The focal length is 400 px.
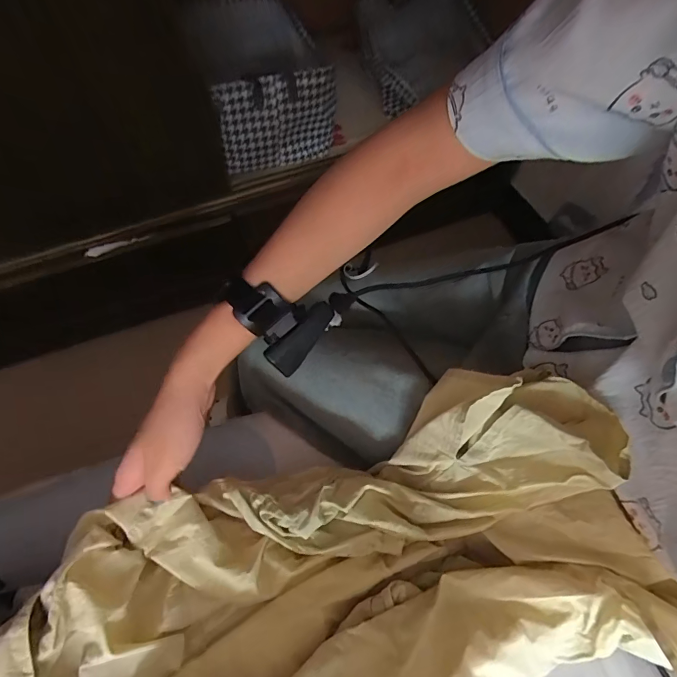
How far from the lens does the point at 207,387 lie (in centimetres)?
30.9

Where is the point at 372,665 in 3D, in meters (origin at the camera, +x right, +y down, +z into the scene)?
(0.024, 0.230, 0.279)

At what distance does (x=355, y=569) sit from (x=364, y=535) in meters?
0.027

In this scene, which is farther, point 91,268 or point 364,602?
point 91,268

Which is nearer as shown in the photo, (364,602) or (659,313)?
(659,313)

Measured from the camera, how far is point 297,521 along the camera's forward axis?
1.099ft

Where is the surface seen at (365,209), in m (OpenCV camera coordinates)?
(0.020, -0.098, 0.300)

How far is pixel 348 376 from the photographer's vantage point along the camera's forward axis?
0.424m

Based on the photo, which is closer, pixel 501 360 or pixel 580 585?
pixel 580 585

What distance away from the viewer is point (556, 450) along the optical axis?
0.314 meters

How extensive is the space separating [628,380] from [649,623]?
0.552 feet

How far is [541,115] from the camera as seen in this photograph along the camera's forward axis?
228mm

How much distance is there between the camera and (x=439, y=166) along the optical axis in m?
0.290

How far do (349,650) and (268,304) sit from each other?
0.256 metres

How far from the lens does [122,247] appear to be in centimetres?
95.4

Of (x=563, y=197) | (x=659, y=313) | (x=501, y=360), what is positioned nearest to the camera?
(x=659, y=313)

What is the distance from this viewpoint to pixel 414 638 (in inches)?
11.74

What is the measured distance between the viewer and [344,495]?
1.146 ft

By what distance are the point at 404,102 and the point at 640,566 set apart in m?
1.163

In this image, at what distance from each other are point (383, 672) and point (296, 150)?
42.48 inches

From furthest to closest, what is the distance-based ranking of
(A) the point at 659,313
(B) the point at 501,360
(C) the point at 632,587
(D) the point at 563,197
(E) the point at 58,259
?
(E) the point at 58,259, (D) the point at 563,197, (B) the point at 501,360, (C) the point at 632,587, (A) the point at 659,313

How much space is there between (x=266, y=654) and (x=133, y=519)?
14.5 centimetres

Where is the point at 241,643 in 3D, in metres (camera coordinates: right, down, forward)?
(-0.075, 0.234, 0.305)
